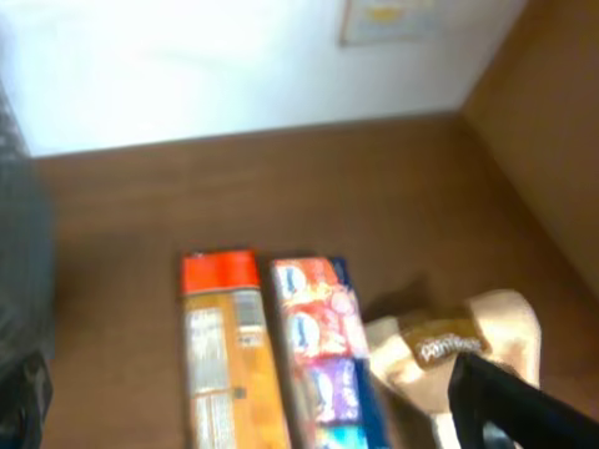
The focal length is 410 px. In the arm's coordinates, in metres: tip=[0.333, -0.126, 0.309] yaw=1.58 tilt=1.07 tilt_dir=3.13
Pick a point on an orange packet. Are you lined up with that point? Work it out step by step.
Orange packet: at (224, 349)
Where the gripper would land if lowered vertically: below the picture
Gap right in the picture: about -0.019 m
Gap up in the picture: about 0.104 m
Picture right, in the arm's axes = (cos(yaw), sin(yaw)) = (cos(1.58), sin(1.58)) = (-0.009, 1.000)
Picture up, in the arm's axes = (-sin(yaw), cos(yaw)) = (-1.000, -0.009)
Move = gap right * picture right + gap up * picture up = -0.019 * (-0.009, 1.000) + 0.104 * (-1.000, -0.009) = (-0.104, -0.020) m
New position = tip + move = (0.333, -0.126) + (-0.104, -0.020) = (0.229, -0.146) m
Distance to move = sqrt((-0.104)^2 + (-0.020)^2) = 0.106 m
Lined up (within 0.02 m)? 0.106 >= 0.02, so no
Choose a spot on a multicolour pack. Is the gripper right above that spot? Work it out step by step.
Multicolour pack: at (317, 337)
Where the gripper would land if lowered vertically: below the picture
Gap right in the picture: about 0.066 m
Gap up in the picture: about 0.106 m
Picture right, in the arm's axes = (cos(yaw), sin(yaw)) = (cos(1.58), sin(1.58)) = (-0.009, 1.000)
Picture up, in the arm's axes = (-sin(yaw), cos(yaw)) = (-1.000, -0.009)
Move = gap right * picture right + gap up * picture up = 0.066 * (-0.009, 1.000) + 0.106 * (-1.000, -0.009) = (-0.107, 0.065) m
New position = tip + move = (0.333, -0.126) + (-0.107, 0.065) = (0.226, -0.061) m
Distance to move = sqrt((-0.107)^2 + 0.065^2) = 0.125 m
Lined up (within 0.02 m)? 0.125 >= 0.02, so no
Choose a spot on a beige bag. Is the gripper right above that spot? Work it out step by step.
Beige bag: at (454, 343)
Where the gripper would land if lowered vertically: below the picture
Gap right in the picture: about 0.197 m
Gap up in the picture: about 0.105 m
Picture right, in the arm's axes = (cos(yaw), sin(yaw)) = (cos(1.58), sin(1.58)) = (-0.009, 1.000)
Picture up, in the arm's axes = (-sin(yaw), cos(yaw)) = (-1.000, -0.009)
Move = gap right * picture right + gap up * picture up = 0.197 * (-0.009, 1.000) + 0.105 * (-1.000, -0.009) = (-0.107, 0.196) m
New position = tip + move = (0.333, -0.126) + (-0.107, 0.196) = (0.226, 0.070) m
Distance to move = sqrt((-0.107)^2 + 0.196^2) = 0.223 m
Lined up (within 0.02 m)? 0.223 >= 0.02, so no
